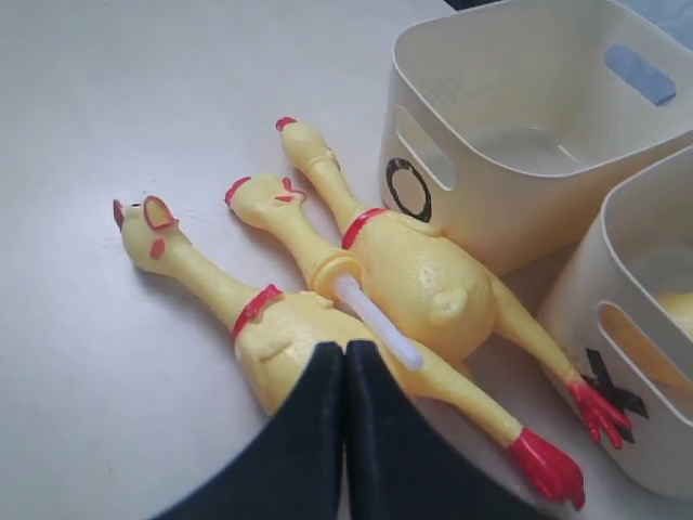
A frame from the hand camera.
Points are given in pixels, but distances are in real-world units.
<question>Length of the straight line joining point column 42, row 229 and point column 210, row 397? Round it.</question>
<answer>21 cm</answer>
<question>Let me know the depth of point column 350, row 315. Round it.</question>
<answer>36 cm</answer>
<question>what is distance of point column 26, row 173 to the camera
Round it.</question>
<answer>48 cm</answer>
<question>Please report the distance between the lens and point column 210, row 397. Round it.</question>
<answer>38 cm</answer>
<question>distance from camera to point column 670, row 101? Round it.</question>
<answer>47 cm</answer>
